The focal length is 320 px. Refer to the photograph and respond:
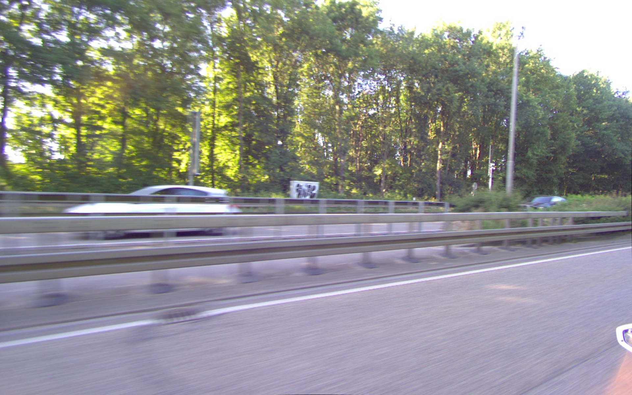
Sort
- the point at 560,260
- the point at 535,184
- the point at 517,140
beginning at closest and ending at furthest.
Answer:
the point at 560,260, the point at 517,140, the point at 535,184

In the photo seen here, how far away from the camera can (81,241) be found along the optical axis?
7.62 meters

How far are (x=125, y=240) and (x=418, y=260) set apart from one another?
7001mm

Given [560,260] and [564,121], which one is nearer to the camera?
[560,260]

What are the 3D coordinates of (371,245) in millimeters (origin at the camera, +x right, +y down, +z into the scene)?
(1080, 880, 6558)

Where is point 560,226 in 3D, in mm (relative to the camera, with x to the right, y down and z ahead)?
(7994, 834, 10691)

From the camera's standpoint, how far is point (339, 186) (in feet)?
124

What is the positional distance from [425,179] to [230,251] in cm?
3239

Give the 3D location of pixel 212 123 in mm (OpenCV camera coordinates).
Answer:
(-9306, -6439, 28512)

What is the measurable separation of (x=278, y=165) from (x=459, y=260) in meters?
21.8

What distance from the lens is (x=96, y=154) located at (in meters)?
19.0

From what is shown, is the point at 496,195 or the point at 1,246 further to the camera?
the point at 496,195

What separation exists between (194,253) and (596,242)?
43.8 ft

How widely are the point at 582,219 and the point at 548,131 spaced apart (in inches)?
1492

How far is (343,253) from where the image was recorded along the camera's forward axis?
25.0 ft

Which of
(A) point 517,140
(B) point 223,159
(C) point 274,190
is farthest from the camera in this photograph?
(A) point 517,140

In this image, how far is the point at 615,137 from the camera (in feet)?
152

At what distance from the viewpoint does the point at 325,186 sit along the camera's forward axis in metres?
29.2

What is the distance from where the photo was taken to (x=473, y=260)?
7.76 meters

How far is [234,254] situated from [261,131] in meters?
22.2

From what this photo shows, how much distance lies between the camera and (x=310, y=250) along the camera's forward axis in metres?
5.85

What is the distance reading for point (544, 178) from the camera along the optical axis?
4452 centimetres

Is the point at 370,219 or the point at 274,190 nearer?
the point at 370,219
